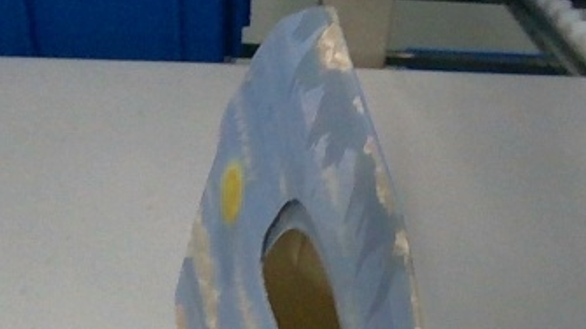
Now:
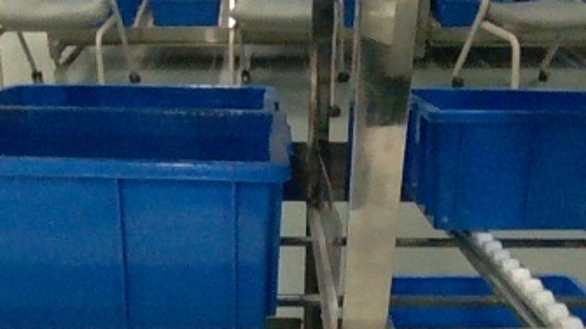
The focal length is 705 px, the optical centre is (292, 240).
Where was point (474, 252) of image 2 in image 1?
[524, 6]
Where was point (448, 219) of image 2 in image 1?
out of view
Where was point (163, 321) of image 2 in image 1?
[82, 52]
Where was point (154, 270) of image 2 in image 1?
out of view
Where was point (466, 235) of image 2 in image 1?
out of view
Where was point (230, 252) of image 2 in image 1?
out of view
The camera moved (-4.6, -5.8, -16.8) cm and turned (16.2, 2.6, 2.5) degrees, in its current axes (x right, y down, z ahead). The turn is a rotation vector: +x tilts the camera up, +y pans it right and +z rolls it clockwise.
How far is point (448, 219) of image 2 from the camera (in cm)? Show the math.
Match in image 1: out of view, so can't triangulate
Depth by eye ≈ 100.8 cm
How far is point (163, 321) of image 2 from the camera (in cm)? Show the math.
Match in image 1: (82, 52)
Lens distortion: small
With the camera's turn undone = (82, 52) rotated by (-16.2, -2.6, -2.5) degrees = (50, 264)
Parallax in x = 50 − 163 = -113 px
Pixels from centre = 50 − 292 = -242 px
Depth = (focal length × move right − pixels from centre × move ahead) ÷ parallax = (705 × (-4.6) − (-242) × (-16.8)) ÷ (-113) = (-3243 − 4065.6) ÷ (-113) = -7308.6 ÷ (-113) = 64.7 cm
